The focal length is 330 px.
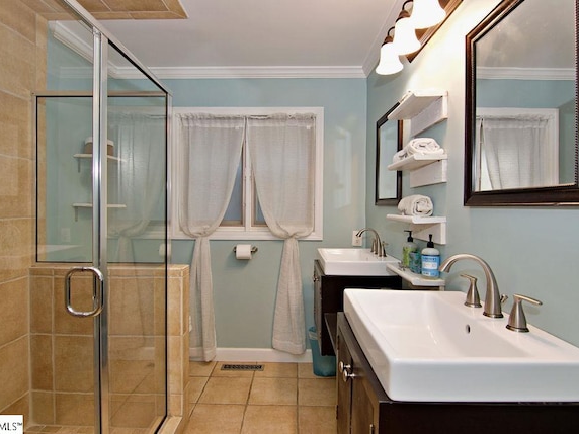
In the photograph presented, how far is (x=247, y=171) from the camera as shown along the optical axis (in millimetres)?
2690

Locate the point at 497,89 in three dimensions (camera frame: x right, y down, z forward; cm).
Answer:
(71, -43, 112)

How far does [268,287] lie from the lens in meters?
2.72

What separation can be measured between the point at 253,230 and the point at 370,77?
152cm

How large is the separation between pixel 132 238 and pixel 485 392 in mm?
1590

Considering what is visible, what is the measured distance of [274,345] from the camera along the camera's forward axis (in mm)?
2658

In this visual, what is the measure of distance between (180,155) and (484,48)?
2.17 metres

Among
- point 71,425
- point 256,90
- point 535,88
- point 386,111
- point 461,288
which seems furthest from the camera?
point 256,90

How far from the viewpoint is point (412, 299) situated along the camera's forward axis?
129cm

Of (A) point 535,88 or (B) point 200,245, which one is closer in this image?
(A) point 535,88

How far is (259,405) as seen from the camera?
2117mm

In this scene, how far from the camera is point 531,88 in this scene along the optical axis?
97 cm

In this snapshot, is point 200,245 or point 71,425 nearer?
point 71,425

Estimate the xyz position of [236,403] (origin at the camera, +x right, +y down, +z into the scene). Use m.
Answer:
(-0.35, 1.21, 2.15)

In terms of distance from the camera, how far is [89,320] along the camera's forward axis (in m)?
1.52

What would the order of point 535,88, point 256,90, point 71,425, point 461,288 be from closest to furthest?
point 535,88 < point 461,288 < point 71,425 < point 256,90

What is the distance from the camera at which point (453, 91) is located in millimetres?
1396

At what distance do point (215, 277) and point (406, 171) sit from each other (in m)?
1.69

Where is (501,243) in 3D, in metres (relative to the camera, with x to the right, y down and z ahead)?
(0.71, 0.09, 1.11)

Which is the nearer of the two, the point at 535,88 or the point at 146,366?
the point at 535,88

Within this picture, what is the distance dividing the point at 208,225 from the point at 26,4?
5.41 ft

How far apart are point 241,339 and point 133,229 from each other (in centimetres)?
145

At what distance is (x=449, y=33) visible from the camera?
1.45 m
